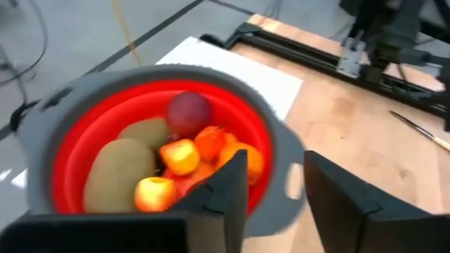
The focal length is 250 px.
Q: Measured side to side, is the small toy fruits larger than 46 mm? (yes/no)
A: no
